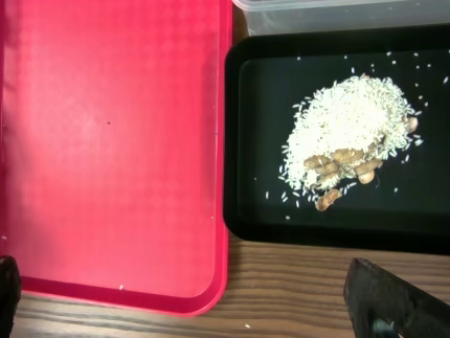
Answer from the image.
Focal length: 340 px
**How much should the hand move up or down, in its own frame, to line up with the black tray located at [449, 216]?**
0.106 m down

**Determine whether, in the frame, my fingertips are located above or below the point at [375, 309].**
Above

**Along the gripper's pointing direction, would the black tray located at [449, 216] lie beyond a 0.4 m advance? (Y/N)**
N

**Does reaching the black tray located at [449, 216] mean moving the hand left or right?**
Right

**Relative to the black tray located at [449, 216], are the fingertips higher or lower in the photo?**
Lower

